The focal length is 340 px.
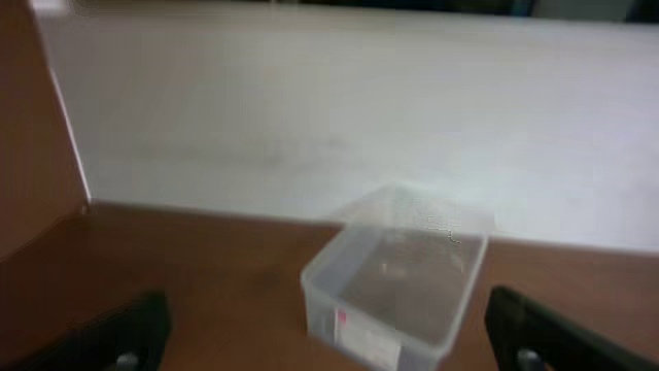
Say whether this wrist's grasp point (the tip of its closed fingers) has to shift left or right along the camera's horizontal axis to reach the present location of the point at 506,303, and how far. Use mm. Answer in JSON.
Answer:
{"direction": "right", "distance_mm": 46}

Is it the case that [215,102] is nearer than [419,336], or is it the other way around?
[419,336]

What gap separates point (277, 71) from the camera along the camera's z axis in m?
0.562

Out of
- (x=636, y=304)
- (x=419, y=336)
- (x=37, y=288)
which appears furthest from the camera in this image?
(x=636, y=304)

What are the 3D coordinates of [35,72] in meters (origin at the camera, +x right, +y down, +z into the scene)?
(-0.510, -0.196, 0.571)

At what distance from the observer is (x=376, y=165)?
0.624 m

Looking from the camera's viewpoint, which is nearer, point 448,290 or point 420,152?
point 448,290

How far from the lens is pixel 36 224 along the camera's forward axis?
0.602 meters

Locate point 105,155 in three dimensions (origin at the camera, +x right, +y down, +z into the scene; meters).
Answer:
(-0.457, -0.064, 0.672)

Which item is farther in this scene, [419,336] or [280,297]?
[280,297]

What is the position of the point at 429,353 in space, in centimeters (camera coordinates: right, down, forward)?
(9.9, 16.8, 33.3)

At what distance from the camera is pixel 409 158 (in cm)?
61.0

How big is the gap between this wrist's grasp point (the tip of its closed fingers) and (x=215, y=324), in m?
0.426

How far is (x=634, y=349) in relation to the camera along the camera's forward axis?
456 mm

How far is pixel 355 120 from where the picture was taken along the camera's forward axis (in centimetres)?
58.8

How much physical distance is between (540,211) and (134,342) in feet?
2.334

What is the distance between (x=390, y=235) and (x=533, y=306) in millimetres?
593

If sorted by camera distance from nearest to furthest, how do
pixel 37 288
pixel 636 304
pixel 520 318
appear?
pixel 520 318, pixel 37 288, pixel 636 304

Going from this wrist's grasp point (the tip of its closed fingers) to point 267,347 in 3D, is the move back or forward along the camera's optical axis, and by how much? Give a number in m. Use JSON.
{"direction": "forward", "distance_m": 0.335}

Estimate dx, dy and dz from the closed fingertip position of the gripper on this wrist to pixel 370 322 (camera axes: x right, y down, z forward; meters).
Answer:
(0.043, 0.112, 0.264)

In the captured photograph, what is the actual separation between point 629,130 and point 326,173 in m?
0.514

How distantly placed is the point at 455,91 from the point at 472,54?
0.196 ft

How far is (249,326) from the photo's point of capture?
0.458 m

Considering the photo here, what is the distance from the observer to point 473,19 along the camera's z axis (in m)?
0.500

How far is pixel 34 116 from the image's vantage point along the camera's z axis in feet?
1.896

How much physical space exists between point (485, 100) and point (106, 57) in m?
0.654

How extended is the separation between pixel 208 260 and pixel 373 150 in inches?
13.65
